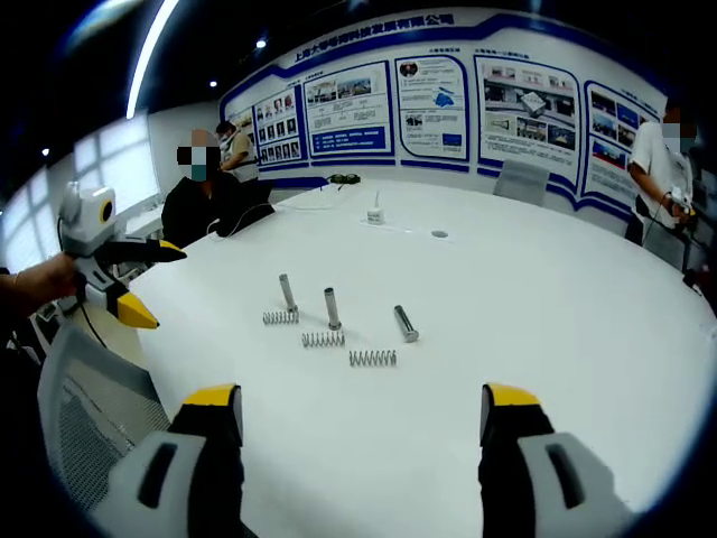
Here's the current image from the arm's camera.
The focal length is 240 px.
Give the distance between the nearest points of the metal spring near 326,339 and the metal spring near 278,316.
35 millimeters
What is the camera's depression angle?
31°
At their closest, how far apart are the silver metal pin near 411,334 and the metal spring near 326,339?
71 millimeters
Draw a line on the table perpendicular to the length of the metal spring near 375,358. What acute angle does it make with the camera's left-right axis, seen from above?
84°
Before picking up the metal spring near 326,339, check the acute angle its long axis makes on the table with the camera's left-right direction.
1°
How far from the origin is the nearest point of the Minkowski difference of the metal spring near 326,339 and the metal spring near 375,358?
17 millimeters
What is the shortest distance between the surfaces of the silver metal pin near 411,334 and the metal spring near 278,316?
132 millimeters
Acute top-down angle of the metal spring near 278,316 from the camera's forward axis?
88°
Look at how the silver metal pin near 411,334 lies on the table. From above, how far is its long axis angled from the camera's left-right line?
84°
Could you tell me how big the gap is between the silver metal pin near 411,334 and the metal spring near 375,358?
24 millimeters
